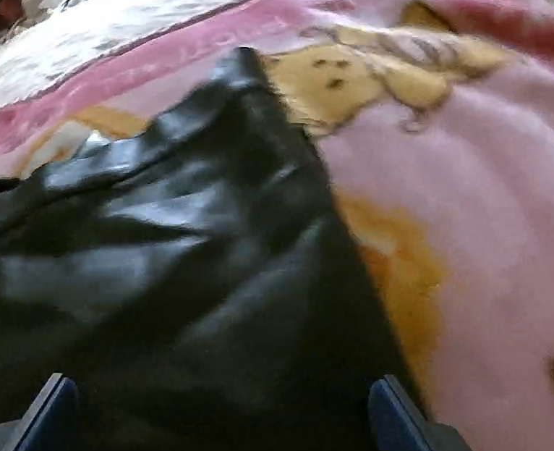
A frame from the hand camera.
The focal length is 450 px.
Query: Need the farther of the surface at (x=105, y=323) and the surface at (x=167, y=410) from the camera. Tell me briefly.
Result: The surface at (x=105, y=323), by depth.
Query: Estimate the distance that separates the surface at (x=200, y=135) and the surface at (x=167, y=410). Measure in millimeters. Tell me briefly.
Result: Best guess: 143 millimeters.
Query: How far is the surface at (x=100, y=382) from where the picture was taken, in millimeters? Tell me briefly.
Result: Roughly 138 millimeters from the viewpoint.
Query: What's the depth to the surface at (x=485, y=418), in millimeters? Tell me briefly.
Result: Maybe 139 millimeters.
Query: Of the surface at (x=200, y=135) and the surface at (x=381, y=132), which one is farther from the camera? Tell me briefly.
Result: The surface at (x=381, y=132).
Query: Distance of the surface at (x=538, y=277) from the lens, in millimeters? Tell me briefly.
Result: Depth: 170 millimeters.
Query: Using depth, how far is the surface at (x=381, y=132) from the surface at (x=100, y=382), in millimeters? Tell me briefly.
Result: Just about 222 millimeters.
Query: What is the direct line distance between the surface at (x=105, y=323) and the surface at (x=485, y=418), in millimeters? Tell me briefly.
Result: Around 147 millimeters.
